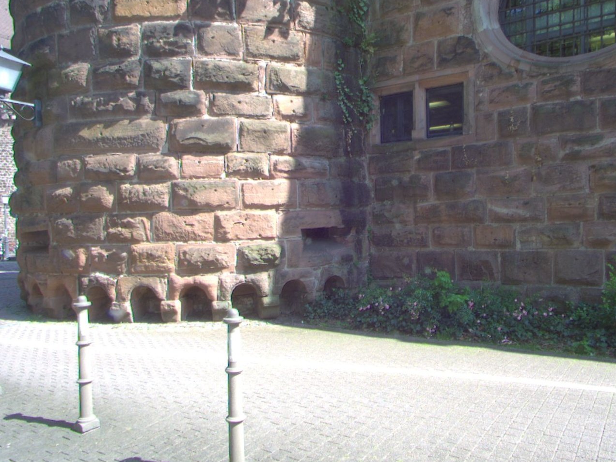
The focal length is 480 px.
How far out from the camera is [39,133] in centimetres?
779

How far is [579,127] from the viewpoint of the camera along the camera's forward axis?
240 inches

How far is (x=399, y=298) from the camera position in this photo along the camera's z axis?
683 centimetres

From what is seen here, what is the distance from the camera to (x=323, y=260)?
7484mm

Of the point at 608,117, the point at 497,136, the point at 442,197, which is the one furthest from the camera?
the point at 442,197

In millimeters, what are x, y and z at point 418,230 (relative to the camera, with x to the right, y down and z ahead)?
(1788, -10, 7516)

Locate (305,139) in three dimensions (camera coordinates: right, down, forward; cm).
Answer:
(-2, -134, 728)

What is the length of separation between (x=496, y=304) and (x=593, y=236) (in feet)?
5.06

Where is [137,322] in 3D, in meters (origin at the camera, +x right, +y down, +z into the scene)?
(-2.45, 1.27, 7.18)

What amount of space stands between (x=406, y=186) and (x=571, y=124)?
2.53 meters

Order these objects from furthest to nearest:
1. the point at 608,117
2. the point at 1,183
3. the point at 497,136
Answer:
the point at 1,183
the point at 497,136
the point at 608,117

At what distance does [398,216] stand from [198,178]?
314 centimetres

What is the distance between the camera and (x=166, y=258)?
22.8ft

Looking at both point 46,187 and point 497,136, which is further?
point 46,187

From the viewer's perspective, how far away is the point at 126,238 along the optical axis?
7048 mm

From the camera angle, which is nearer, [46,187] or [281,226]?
[281,226]

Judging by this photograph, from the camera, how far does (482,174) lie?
689 centimetres

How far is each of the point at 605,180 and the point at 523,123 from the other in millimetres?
1332

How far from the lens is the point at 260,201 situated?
7.05 metres

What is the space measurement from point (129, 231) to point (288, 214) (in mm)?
2234

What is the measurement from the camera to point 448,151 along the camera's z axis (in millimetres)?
7200

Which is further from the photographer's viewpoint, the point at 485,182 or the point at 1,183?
the point at 1,183

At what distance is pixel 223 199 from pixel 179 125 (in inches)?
45.3
